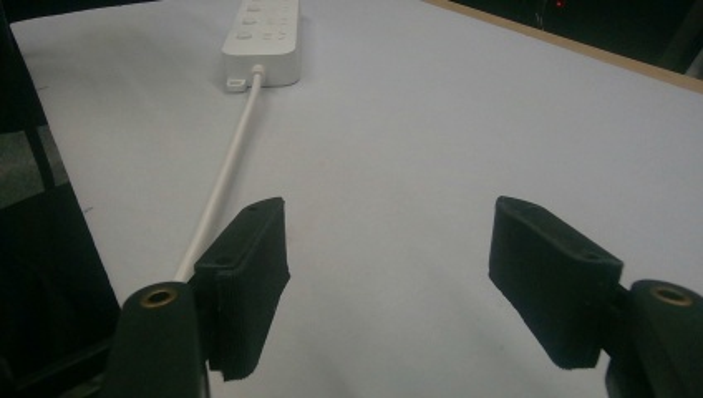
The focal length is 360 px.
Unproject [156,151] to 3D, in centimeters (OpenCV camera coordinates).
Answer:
(-14.2, -3.4, 26.2)

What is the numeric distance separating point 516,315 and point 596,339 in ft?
0.362

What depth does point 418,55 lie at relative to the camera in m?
0.406

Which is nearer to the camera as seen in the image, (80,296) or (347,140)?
(80,296)

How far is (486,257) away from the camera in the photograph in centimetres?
20.0

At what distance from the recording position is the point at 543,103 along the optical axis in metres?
0.332

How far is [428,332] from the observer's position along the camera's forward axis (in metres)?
0.167

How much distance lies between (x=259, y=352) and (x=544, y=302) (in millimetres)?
64

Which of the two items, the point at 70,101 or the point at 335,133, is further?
the point at 70,101

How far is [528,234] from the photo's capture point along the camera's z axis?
0.085 metres

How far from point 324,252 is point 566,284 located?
14.0 centimetres

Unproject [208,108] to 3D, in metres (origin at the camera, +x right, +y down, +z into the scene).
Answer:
(-0.122, -0.077, 0.308)

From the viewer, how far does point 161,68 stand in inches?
14.25

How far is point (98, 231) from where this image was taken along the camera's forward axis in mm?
205

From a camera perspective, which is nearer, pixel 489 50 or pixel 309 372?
pixel 309 372

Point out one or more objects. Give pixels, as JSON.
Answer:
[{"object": "cord", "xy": [223, 188]}]

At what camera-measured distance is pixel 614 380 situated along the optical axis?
2.63 inches

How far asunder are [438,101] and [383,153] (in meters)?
0.098
